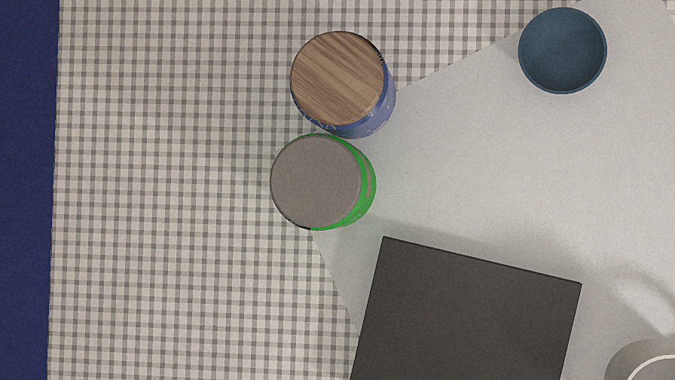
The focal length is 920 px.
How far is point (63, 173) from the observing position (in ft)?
3.206

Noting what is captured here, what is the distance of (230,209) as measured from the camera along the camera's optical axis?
0.954 metres

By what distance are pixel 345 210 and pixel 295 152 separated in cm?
6.7

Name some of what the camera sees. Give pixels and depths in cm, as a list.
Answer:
- jar (343, 84): 80.0 cm
- bowl (562, 50): 91.1 cm

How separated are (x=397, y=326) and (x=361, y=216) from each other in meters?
0.114

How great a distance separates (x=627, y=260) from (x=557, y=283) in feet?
0.254

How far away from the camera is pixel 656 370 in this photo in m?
0.895

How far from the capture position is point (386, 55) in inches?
36.89

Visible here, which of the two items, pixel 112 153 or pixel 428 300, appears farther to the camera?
pixel 112 153

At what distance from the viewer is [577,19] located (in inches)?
35.29

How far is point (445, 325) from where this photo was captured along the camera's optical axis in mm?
902

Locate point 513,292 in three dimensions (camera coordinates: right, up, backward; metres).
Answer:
(0.171, -0.099, -0.895)

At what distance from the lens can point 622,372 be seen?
840 millimetres

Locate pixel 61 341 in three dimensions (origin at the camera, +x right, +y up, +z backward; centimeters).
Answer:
(-29.2, -16.1, -97.5)

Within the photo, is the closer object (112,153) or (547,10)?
(547,10)

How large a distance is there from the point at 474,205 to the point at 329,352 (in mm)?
209

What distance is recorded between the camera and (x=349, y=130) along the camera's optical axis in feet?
2.742
